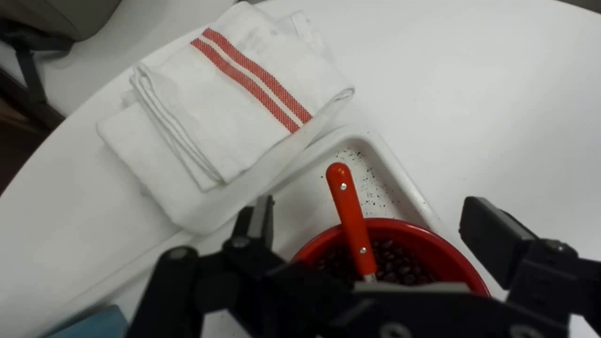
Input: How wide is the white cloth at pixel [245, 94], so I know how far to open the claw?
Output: Maybe 20.4 centimeters.
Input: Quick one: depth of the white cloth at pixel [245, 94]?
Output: Roughly 29.4 centimeters from the viewpoint.
